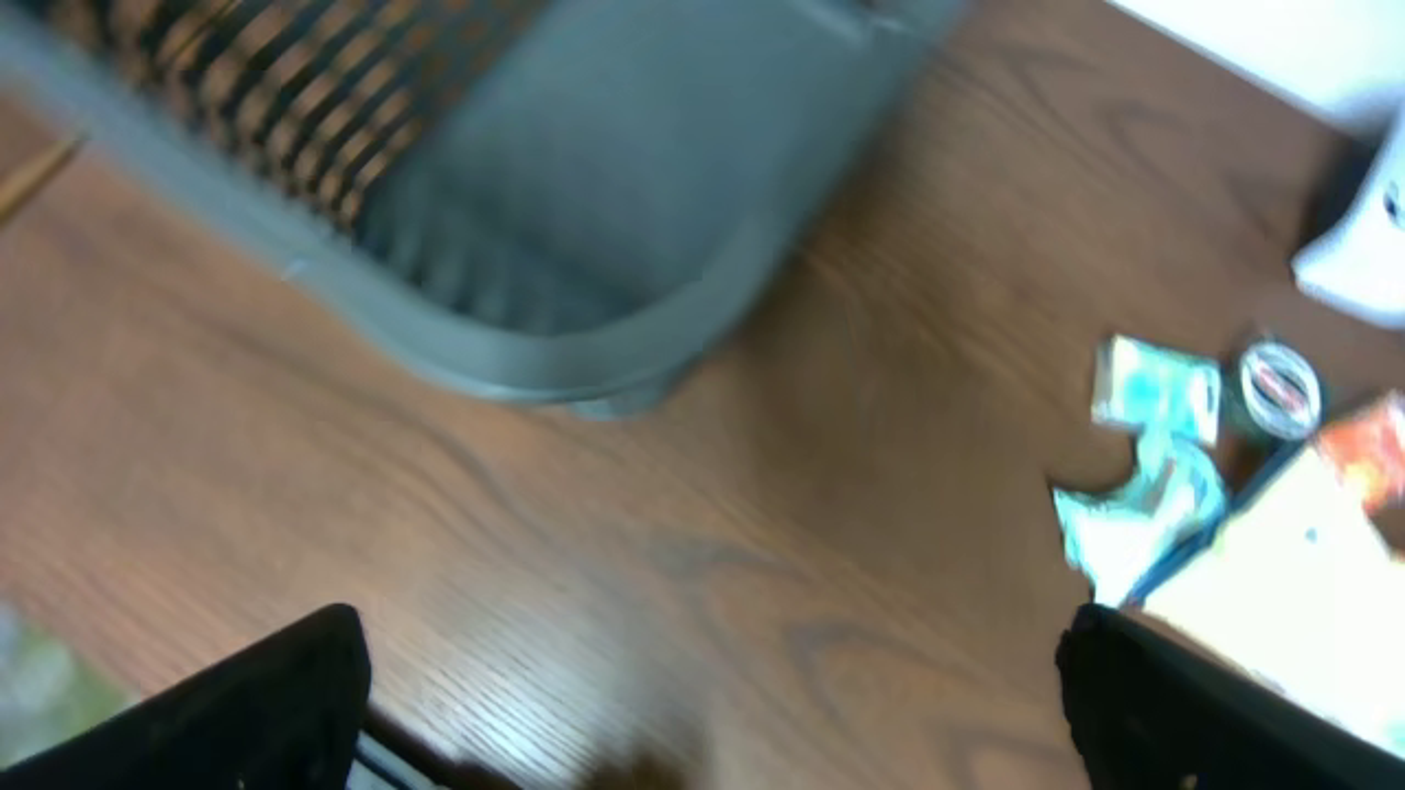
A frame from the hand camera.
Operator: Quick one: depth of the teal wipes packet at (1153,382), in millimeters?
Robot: approx. 465 millimeters
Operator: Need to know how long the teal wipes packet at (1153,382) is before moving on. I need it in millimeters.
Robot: approx. 80 millimeters
